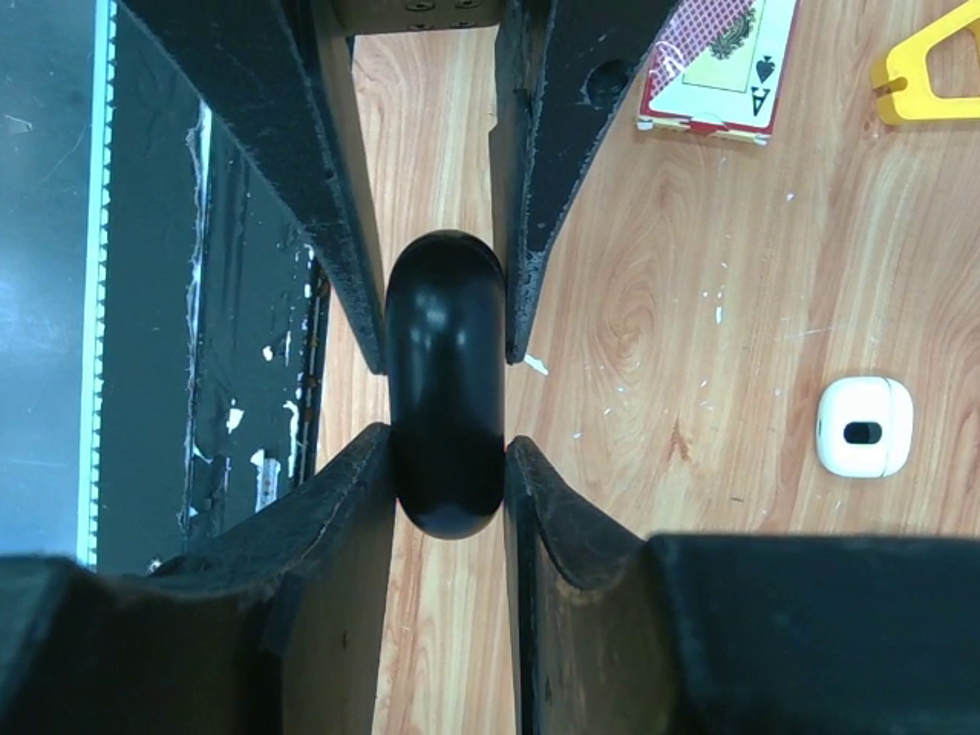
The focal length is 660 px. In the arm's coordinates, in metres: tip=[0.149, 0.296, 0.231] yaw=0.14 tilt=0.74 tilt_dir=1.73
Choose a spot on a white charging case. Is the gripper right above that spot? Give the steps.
White charging case: at (867, 406)
Going straight down, the gripper lands at: (449, 443)
Gap right in the picture ≈ 0.201 m
Gap up in the picture ≈ -0.030 m (measured parallel to the ground, though from here the point appears above the landing spot)
Picture right, in the arm's axes = (cos(yaw), sin(yaw)) = (cos(0.14), sin(0.14)) = (0.990, 0.140)
Picture up, in the arm's axes = (-sin(yaw), cos(yaw)) = (-0.140, 0.990)
Move = gap right × picture right + gap up × picture up = 0.201 × (0.990, 0.140) + (-0.030) × (-0.140, 0.990) = (0.203, -0.002) m
New position = tip + move = (0.149, 0.296) + (0.203, -0.002) = (0.352, 0.294) m
Distance to move = √(0.203² + (-0.002)²) = 0.203 m
Lined up (within 0.02 m)? 0.203 ≥ 0.02, so no
